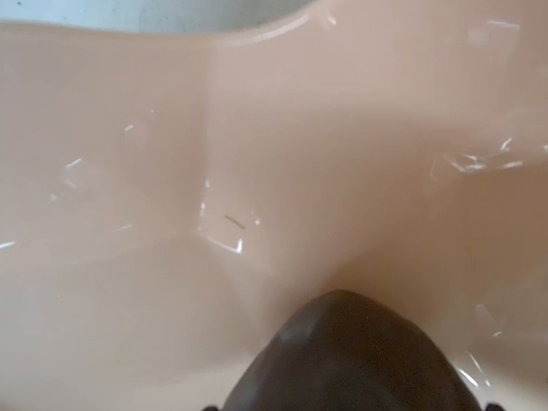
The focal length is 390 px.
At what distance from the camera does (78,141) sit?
86 millimetres

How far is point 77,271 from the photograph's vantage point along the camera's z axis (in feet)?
0.302

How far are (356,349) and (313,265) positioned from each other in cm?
2.0

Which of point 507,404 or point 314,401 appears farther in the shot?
point 507,404

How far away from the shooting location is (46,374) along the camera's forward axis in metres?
0.102

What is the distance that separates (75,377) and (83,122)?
0.058 metres

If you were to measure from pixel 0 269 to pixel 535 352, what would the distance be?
12.5cm

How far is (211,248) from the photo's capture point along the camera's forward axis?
0.309 ft

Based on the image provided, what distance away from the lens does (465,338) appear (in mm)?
97

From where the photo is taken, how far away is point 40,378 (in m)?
0.101

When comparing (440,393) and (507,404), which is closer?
(440,393)

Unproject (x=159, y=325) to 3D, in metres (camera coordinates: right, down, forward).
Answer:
(-0.026, 0.027, 0.102)

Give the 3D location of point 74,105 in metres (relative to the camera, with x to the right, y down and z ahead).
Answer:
(-0.038, -0.018, 0.086)

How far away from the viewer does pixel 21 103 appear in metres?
0.081

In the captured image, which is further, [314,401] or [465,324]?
[465,324]

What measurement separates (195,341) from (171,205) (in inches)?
1.37

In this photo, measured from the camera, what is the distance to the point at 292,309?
96 millimetres

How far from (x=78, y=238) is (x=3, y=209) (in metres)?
0.013

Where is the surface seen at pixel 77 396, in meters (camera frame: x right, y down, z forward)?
(-0.047, 0.044, 0.107)

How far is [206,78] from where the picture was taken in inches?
3.94
